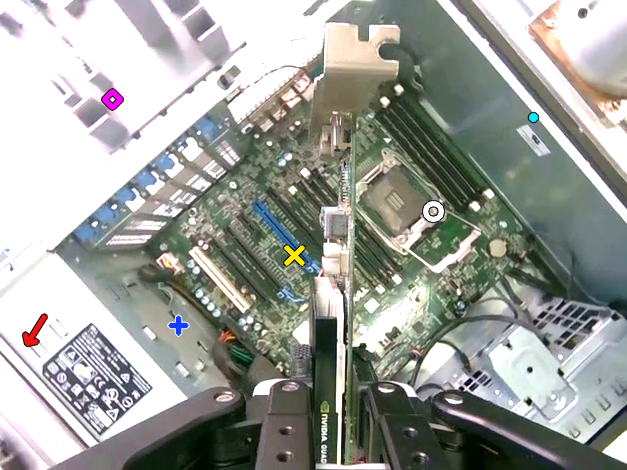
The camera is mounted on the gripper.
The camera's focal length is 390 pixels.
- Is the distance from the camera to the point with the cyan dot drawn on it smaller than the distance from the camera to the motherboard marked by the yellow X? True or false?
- true
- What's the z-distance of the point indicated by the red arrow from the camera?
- 26.8 cm
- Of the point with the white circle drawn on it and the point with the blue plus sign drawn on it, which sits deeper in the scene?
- the point with the white circle drawn on it
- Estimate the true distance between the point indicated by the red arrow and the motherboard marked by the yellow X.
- 24.2 cm
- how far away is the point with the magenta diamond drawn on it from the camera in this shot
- 42.8 cm
